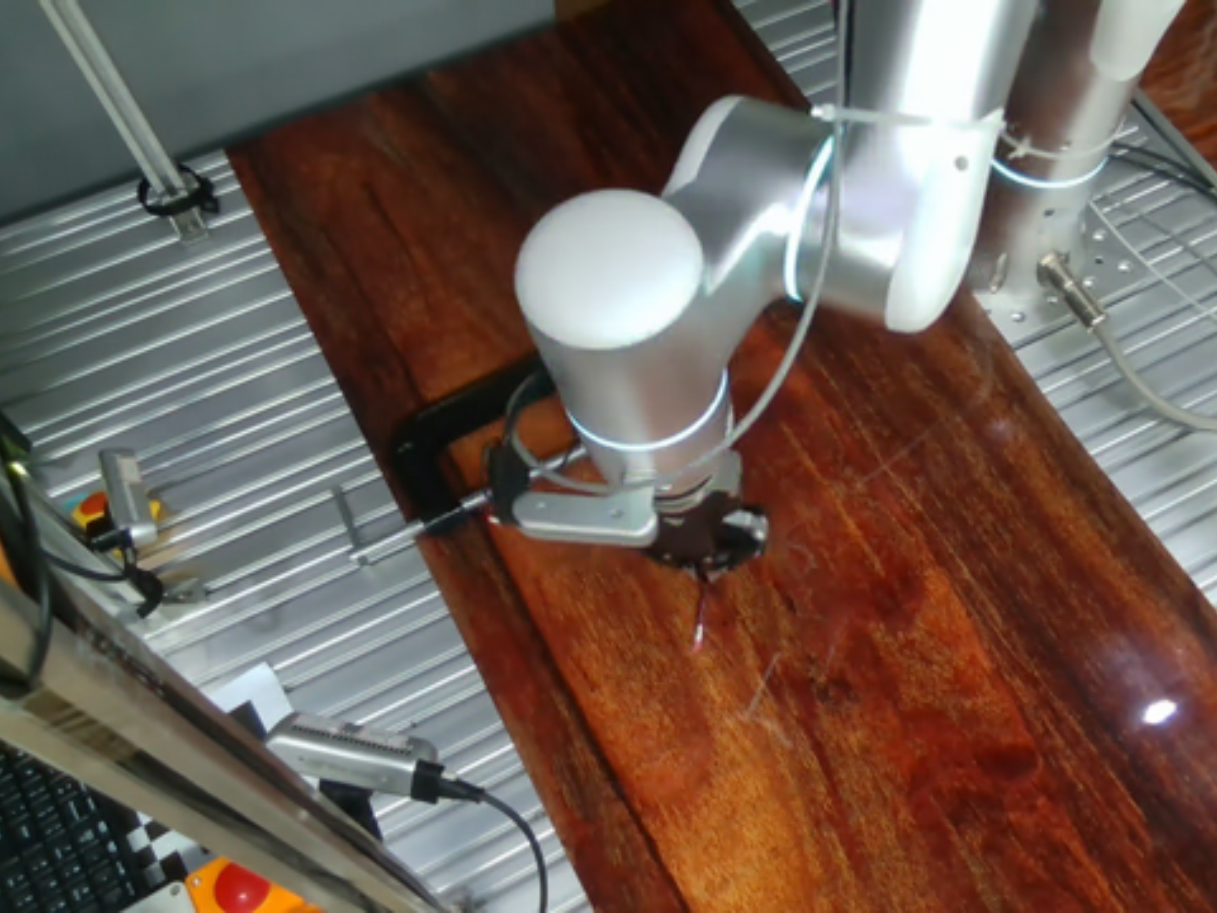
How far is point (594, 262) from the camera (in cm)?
54.1
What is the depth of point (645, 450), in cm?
67.4
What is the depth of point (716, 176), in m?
0.61
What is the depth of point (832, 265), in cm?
62.6
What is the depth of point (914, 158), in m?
0.60
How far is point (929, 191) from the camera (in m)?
0.60
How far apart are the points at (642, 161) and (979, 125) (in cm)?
17.6
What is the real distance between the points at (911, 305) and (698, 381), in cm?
12.2
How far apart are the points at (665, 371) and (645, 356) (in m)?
0.02
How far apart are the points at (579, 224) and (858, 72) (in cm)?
17.4
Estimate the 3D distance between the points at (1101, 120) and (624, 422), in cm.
59.3
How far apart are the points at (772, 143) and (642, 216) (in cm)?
11.5
